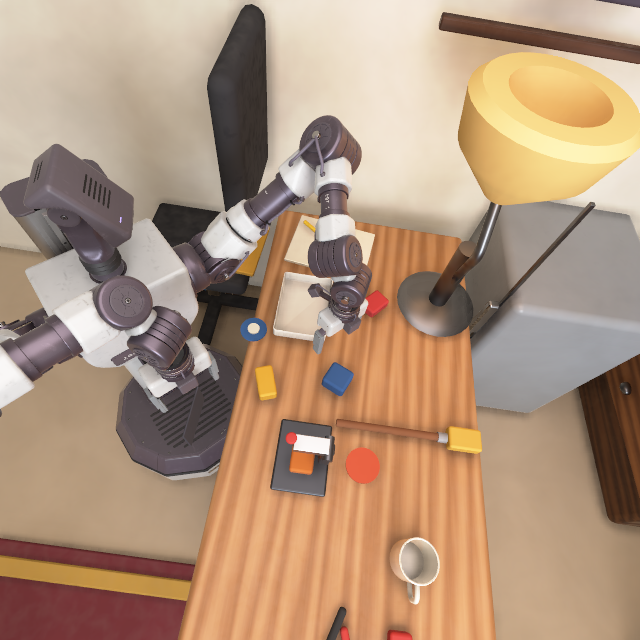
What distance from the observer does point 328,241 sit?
70.7 centimetres

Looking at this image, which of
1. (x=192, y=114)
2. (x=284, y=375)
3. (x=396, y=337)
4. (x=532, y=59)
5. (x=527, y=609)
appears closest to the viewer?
(x=532, y=59)

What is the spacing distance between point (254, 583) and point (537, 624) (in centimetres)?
128.7

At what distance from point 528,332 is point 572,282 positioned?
0.683ft

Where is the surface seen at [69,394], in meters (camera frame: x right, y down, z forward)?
(-1.121, 0.333, 1.764)

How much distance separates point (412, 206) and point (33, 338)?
1372 millimetres

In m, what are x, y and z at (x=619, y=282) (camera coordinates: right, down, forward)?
(0.980, -0.123, 1.290)

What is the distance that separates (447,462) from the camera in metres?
1.063

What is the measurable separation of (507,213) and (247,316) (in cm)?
128.2

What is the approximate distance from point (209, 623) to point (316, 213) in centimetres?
137.4

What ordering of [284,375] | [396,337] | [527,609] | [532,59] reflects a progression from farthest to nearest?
1. [527,609]
2. [396,337]
3. [284,375]
4. [532,59]

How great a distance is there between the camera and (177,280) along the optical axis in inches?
31.56

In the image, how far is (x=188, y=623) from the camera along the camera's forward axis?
84.0 centimetres

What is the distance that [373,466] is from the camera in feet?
3.392

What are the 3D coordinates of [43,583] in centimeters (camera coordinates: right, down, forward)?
(-98.2, 93.6, 139.9)

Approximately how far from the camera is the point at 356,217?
1638 mm

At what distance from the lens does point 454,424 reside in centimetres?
111.8

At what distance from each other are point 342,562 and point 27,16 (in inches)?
66.96

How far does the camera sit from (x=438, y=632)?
87.4cm

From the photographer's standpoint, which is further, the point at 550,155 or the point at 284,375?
the point at 284,375

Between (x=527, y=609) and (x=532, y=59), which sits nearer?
(x=532, y=59)

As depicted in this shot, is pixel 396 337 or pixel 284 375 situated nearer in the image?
pixel 284 375

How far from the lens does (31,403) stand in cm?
172.9
